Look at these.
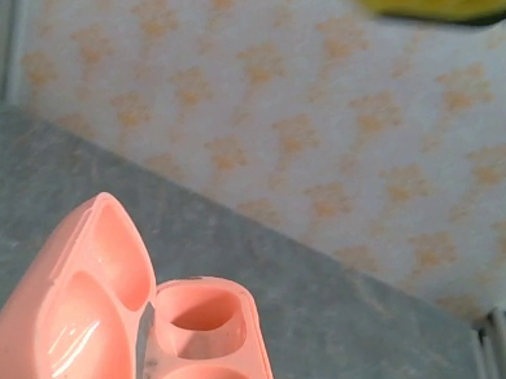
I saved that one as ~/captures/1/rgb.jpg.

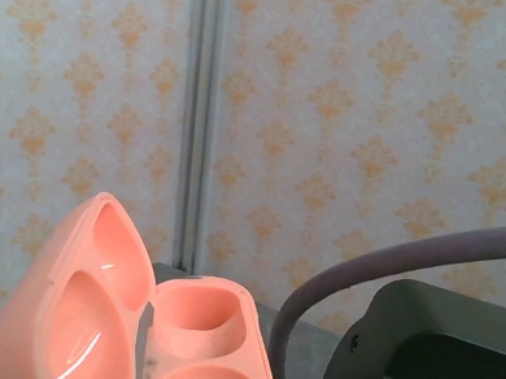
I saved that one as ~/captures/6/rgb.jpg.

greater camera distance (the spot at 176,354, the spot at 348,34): the spot at 348,34
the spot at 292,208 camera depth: 72.9 cm
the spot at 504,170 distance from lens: 58.7 cm
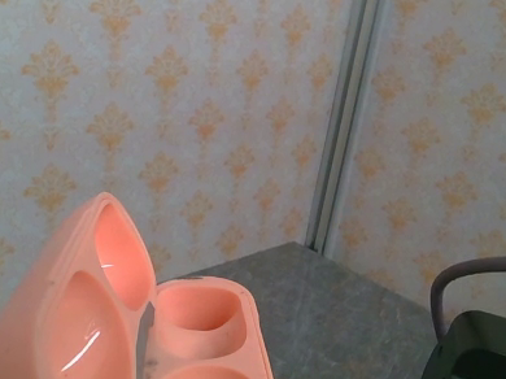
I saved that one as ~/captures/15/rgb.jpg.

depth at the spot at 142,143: 60.0 cm
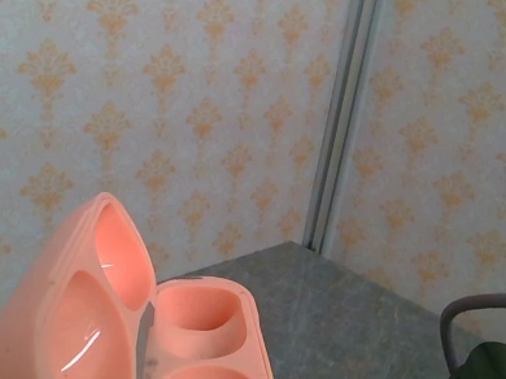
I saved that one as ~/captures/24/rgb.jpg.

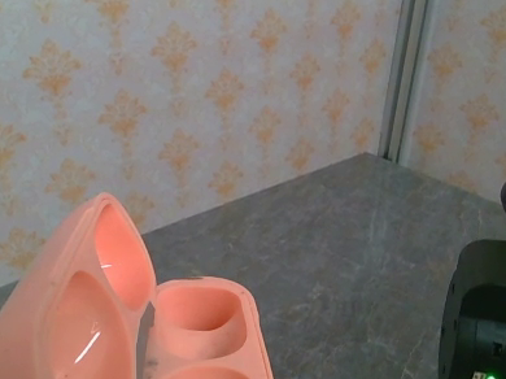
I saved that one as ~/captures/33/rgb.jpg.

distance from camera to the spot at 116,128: 56.5 cm
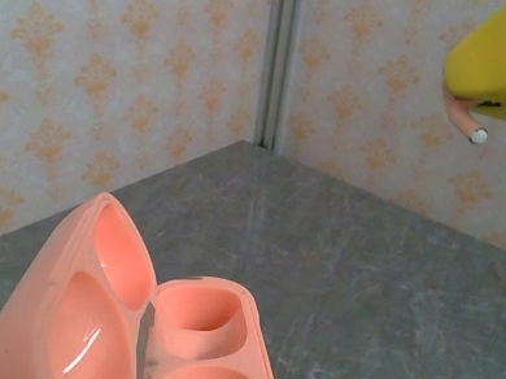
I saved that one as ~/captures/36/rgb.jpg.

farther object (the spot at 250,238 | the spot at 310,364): the spot at 250,238
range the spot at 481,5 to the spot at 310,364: 49.1 cm
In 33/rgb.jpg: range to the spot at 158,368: 7.6 cm
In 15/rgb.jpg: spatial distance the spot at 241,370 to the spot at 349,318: 63.6 cm
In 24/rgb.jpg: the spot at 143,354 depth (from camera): 7.6 cm
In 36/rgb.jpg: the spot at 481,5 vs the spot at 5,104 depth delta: 14.9 cm
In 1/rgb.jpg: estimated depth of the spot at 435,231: 63.8 cm
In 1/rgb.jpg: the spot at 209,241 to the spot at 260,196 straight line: 14.7 cm
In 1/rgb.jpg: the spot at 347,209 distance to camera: 65.3 cm
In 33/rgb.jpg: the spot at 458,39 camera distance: 78.8 cm
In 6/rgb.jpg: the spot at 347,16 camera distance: 65.1 cm
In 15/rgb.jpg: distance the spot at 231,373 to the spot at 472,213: 73.7 cm
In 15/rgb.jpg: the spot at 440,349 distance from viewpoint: 25.8 cm
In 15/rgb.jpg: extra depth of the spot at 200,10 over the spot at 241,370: 52.5 cm
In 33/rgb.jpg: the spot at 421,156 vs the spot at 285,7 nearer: the spot at 285,7
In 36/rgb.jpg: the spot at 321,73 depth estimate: 83.0 cm
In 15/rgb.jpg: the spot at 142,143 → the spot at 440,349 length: 43.1 cm
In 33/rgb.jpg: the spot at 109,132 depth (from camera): 56.2 cm
